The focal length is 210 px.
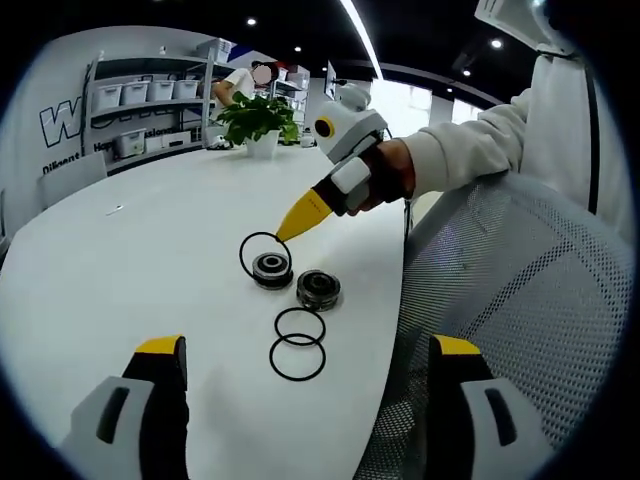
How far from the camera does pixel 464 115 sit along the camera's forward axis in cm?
358.7

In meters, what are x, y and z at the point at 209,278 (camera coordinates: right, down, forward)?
(-0.117, 0.038, 0.210)

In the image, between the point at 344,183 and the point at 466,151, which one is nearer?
the point at 344,183

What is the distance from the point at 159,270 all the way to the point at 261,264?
0.439 ft

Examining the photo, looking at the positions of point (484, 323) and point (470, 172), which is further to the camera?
point (470, 172)

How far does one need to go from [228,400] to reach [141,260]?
21.8 centimetres

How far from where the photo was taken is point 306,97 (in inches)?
153.90

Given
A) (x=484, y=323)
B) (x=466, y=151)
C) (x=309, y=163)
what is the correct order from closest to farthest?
1. (x=484, y=323)
2. (x=466, y=151)
3. (x=309, y=163)

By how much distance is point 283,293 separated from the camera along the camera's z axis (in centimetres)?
20.9

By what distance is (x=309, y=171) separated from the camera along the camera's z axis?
2.226 ft

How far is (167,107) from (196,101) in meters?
0.374

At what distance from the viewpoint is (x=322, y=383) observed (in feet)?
0.432

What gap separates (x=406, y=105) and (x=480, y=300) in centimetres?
573.5

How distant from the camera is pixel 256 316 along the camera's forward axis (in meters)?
0.179

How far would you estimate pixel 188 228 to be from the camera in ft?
0.960

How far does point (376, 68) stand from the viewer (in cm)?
356.2

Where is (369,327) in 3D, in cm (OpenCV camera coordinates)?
(5.0, 7.8, 18.2)
